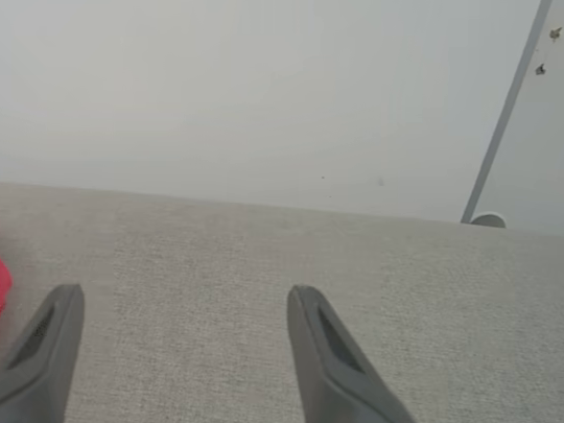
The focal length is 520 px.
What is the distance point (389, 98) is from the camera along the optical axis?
1.867 feet

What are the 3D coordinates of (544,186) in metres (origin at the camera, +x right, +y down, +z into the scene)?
(0.315, -0.030, 0.704)

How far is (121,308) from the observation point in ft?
0.937

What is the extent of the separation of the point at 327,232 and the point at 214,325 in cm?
14.4

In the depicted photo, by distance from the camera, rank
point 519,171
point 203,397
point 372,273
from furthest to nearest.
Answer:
point 519,171 → point 372,273 → point 203,397

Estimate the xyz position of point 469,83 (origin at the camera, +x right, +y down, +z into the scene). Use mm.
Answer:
(184, -129, 565)

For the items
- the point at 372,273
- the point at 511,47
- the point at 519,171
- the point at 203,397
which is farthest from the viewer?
the point at 519,171

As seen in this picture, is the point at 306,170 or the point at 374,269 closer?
the point at 374,269

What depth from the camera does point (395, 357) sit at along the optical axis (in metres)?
0.294

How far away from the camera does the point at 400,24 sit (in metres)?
0.532

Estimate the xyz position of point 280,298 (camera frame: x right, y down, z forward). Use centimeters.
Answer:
(-0.2, 5.2, 32.0)

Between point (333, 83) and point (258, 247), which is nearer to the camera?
point (258, 247)

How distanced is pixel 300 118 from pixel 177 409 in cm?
39.4

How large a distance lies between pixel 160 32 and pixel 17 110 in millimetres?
191

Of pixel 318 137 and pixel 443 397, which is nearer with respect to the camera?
pixel 443 397

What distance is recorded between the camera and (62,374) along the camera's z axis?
85 millimetres

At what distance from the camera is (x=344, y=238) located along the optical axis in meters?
0.399

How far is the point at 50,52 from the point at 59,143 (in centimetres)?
10.6

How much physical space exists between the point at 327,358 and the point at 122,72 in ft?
1.692

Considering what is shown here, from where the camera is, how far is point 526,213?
72.3 centimetres

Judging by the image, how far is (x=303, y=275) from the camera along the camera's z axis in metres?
0.345

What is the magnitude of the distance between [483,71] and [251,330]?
1.310 ft

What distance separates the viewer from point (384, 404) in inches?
3.11
